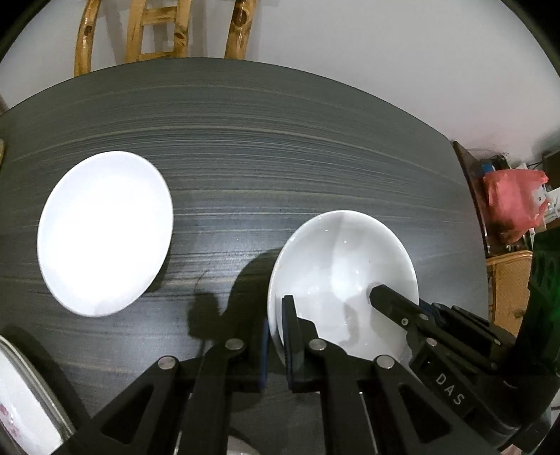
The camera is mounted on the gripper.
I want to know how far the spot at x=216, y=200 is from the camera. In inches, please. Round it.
7 inches

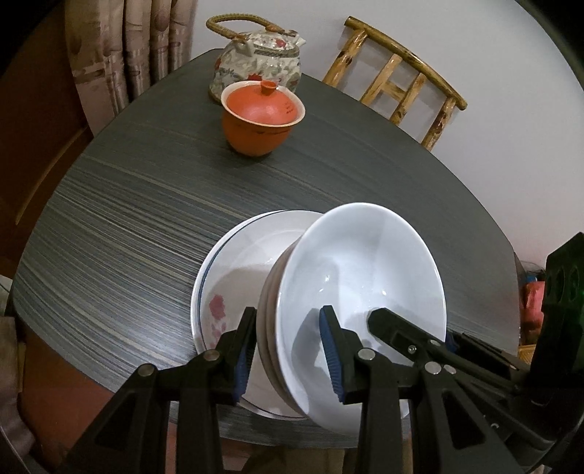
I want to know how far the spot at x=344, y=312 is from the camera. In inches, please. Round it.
5 inches

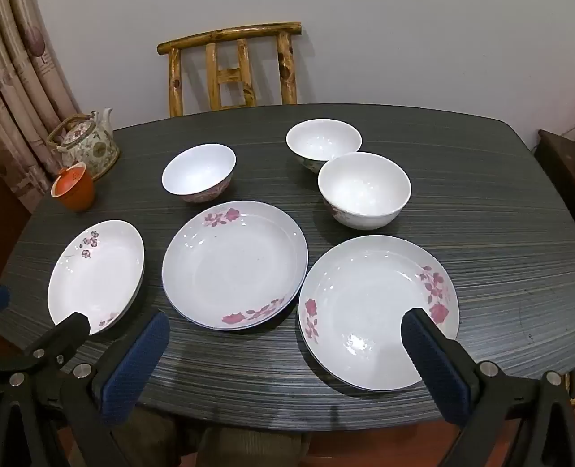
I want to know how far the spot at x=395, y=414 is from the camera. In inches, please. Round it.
8 inches

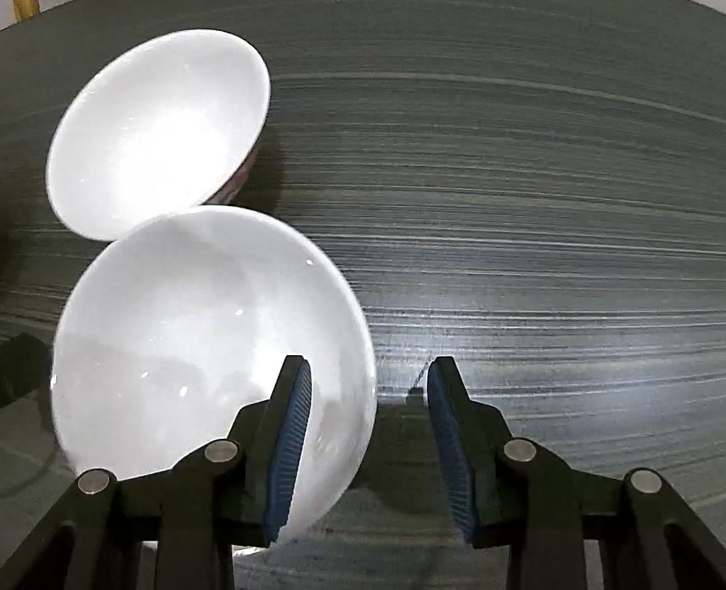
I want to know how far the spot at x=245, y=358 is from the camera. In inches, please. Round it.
6 inches

